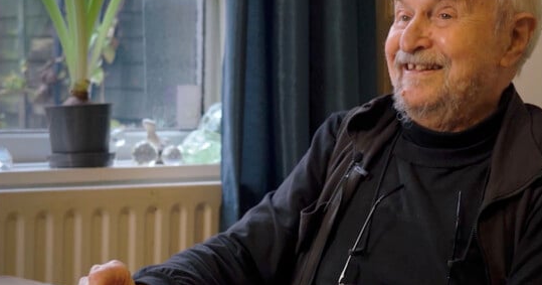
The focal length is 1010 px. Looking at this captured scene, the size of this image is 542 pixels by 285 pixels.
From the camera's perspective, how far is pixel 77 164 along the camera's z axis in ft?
8.24

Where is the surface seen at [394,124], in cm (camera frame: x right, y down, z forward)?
(24, -3, 194)

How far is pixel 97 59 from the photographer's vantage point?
9.12ft

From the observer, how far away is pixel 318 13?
2.83m

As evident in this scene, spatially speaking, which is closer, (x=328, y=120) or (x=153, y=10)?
(x=328, y=120)

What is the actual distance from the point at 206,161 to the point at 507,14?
48.7 inches

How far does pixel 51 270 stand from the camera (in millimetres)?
2385

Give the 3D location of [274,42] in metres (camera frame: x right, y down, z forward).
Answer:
(0.01, -0.27, 2.75)

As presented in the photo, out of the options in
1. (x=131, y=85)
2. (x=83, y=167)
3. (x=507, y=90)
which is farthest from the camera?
(x=131, y=85)

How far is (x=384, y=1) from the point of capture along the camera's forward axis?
307 centimetres

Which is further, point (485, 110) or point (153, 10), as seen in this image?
point (153, 10)

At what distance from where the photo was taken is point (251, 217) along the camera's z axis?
6.35ft

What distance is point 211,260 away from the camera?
1.79 m

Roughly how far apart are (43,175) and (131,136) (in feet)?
1.86

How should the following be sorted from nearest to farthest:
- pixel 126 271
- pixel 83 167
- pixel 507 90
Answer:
1. pixel 126 271
2. pixel 507 90
3. pixel 83 167

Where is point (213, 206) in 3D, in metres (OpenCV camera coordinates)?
(-0.15, 0.17, 2.69)

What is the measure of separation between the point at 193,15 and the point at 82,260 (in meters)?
0.98

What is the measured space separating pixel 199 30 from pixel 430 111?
144 cm

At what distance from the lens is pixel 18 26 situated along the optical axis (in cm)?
275

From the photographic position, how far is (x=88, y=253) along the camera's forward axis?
2.45 meters

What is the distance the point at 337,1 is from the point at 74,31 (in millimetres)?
722

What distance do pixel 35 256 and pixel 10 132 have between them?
0.50 meters

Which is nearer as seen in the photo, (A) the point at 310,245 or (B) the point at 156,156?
(A) the point at 310,245
